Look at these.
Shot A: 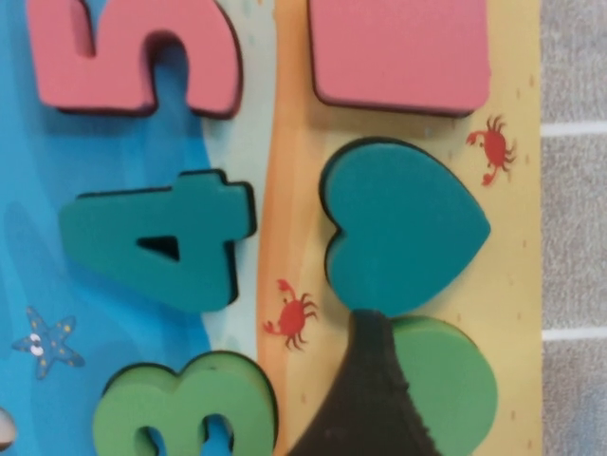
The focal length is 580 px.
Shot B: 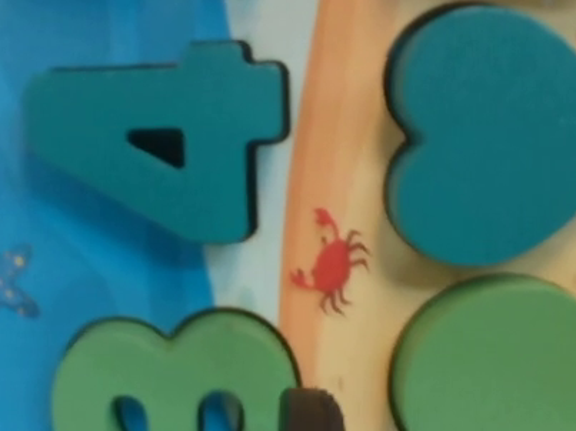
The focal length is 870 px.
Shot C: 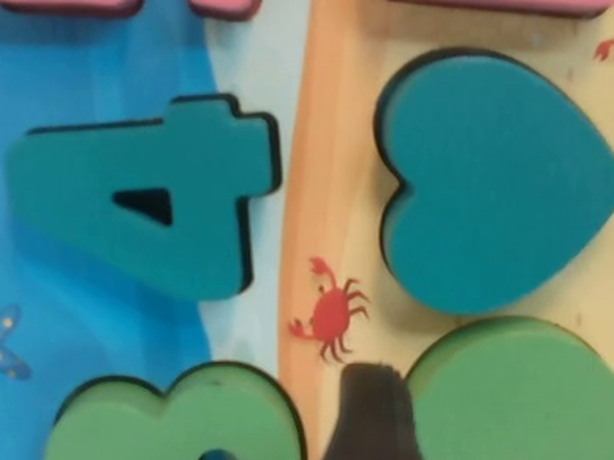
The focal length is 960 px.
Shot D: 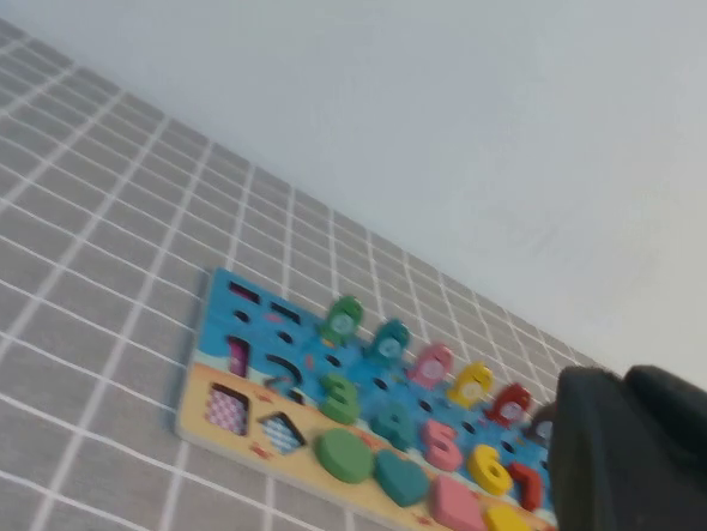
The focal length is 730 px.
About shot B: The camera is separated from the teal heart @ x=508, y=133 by 0.13 meters.
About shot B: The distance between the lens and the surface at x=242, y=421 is 0.13 meters.
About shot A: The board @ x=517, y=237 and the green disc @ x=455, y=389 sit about 0.04 meters from each other.
